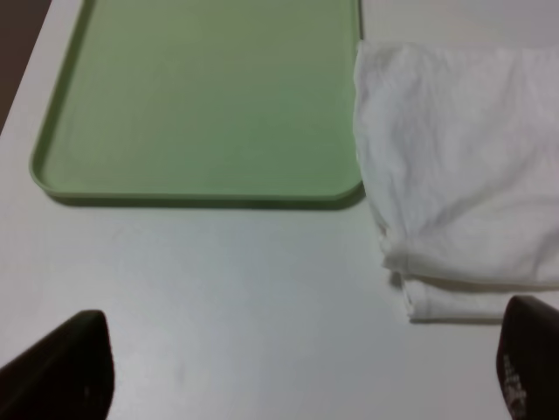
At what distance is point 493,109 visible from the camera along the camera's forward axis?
1.333ft

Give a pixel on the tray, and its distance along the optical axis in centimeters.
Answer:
(202, 97), 43.8 centimeters

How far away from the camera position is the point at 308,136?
415 millimetres

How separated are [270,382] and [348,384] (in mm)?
48

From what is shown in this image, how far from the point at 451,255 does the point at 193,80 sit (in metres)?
0.253

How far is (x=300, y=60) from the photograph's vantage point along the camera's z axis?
1.495ft

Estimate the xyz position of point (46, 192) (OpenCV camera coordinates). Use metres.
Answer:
(-0.173, -0.016, 0.387)

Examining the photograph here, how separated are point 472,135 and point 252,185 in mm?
167

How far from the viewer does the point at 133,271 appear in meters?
0.363

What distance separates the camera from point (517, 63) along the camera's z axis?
0.429 m

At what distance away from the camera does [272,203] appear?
388 millimetres

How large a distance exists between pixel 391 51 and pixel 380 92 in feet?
0.144

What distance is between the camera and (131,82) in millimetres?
448

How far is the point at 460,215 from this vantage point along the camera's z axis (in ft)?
1.171

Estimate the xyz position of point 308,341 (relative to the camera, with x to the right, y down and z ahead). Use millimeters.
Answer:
(14, 81, 336)
